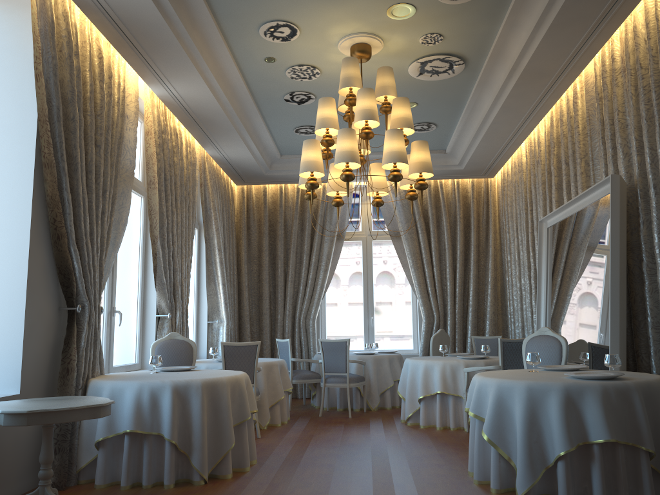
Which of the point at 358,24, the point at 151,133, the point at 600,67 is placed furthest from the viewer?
the point at 151,133

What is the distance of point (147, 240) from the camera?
746 centimetres

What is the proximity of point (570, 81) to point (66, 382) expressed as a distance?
20.2 ft

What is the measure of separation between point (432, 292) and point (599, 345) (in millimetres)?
5033

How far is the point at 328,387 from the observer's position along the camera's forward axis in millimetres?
8787

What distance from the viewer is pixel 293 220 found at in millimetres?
10974

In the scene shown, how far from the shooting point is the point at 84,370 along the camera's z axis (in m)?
4.94

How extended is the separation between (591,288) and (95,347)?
4842 millimetres

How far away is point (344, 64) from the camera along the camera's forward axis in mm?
5909

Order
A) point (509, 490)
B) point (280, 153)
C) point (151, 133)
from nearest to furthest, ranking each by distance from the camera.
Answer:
point (509, 490), point (151, 133), point (280, 153)

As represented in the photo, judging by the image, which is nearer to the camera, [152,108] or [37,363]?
[37,363]

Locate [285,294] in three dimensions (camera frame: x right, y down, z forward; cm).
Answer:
(-83, 88, 1076)

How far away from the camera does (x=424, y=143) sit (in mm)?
5807

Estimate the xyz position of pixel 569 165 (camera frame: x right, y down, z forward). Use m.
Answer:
(3.03, -1.03, 7.24)

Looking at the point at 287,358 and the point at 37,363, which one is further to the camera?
the point at 287,358

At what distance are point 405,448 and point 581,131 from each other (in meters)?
4.19

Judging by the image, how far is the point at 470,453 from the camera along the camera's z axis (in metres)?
4.82

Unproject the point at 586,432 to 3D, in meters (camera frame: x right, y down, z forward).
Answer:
(1.79, 1.29, 3.99)

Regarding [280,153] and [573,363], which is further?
[280,153]

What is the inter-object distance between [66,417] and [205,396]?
1371mm

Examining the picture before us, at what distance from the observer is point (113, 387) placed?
470 cm

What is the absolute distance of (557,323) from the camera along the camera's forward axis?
6.78 m

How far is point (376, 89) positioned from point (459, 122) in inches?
111
